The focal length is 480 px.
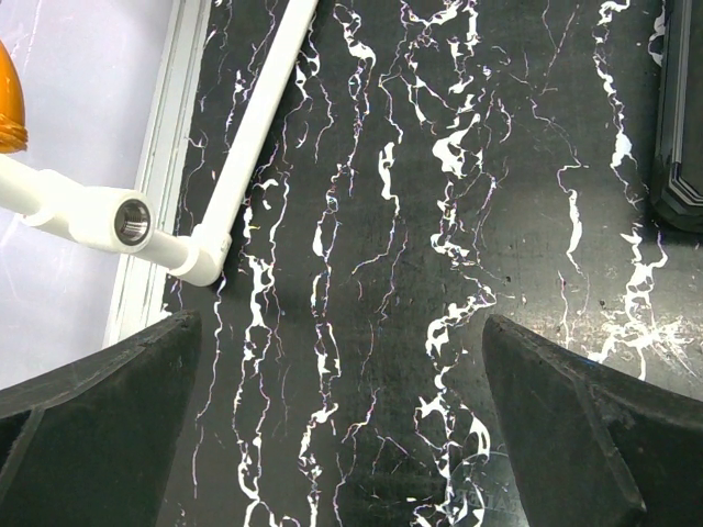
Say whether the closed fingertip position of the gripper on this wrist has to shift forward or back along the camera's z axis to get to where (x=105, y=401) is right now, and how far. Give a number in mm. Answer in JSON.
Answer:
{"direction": "back", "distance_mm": 57}

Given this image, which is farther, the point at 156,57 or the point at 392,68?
the point at 156,57

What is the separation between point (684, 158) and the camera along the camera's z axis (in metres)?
0.29

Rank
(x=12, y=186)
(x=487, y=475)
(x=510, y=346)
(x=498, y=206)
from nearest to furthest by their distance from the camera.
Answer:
(x=510, y=346)
(x=12, y=186)
(x=487, y=475)
(x=498, y=206)

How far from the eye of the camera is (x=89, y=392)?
3.38 inches

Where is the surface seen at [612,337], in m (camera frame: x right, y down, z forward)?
(0.175, 0.050, 0.318)

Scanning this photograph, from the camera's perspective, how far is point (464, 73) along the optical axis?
0.41m

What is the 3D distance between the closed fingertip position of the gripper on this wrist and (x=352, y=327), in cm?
22.5

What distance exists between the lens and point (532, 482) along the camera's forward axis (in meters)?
0.11

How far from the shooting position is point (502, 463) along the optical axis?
31.3cm

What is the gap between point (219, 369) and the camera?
395mm

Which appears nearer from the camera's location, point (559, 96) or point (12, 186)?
point (12, 186)

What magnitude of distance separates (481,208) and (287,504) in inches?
10.54

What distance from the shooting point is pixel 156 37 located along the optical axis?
571 mm

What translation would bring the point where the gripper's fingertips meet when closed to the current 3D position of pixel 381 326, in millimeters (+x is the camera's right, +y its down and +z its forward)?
(27, 29, 216)

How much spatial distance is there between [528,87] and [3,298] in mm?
466

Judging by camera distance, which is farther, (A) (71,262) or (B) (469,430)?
(A) (71,262)

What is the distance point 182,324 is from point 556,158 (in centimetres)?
32.1

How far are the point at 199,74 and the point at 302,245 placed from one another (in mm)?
236

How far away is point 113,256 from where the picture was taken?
49.4 cm

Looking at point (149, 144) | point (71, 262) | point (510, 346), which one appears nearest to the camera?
point (510, 346)

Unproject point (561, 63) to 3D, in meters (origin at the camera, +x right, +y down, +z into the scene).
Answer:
(0.170, -0.162, 0.383)

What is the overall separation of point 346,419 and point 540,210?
0.21m

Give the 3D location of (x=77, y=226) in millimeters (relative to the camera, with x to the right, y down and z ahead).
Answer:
(-154, -21, 264)

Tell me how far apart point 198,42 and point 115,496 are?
0.54m

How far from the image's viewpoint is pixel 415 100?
1.354ft

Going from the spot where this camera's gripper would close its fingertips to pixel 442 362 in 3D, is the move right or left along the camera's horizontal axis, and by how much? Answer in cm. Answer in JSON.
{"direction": "right", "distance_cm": 7.0}
